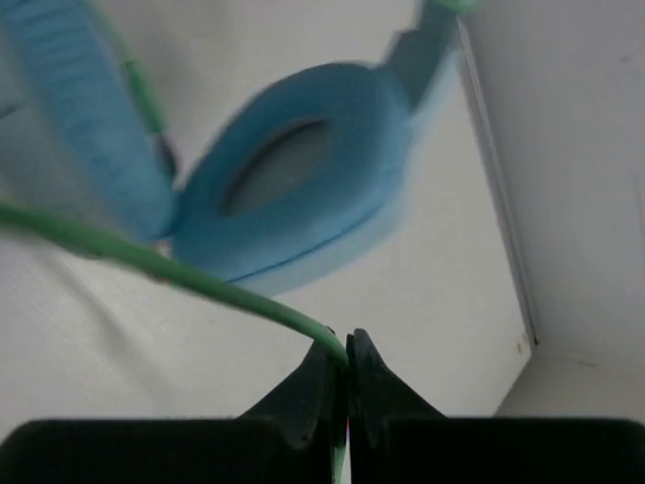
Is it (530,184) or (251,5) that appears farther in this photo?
(530,184)

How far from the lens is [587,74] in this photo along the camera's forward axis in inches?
19.06

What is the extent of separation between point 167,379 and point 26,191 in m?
0.154

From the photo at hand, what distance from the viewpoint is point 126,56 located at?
0.941 ft

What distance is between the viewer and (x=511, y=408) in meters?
0.754

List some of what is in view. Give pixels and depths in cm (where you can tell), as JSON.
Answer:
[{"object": "side wall", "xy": [602, 152], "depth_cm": 52.4}, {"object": "headband", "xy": [69, 104]}, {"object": "thin green cable", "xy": [199, 285]}]

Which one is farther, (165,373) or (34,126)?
(165,373)

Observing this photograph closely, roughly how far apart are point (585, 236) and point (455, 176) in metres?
0.233

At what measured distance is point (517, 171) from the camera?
0.616 metres

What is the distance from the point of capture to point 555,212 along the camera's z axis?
2.025 feet

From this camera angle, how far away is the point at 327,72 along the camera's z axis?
20.6 centimetres

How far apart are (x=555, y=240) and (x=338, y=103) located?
1.825 ft

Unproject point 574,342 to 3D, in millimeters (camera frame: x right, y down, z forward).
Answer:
(422, 168, 749)

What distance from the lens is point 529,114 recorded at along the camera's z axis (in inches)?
21.89

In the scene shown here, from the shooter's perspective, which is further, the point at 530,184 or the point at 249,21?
the point at 530,184

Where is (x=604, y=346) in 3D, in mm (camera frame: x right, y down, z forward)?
(449, 167, 709)

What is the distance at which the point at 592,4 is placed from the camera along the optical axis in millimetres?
443

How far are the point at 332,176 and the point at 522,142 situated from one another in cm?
48.4
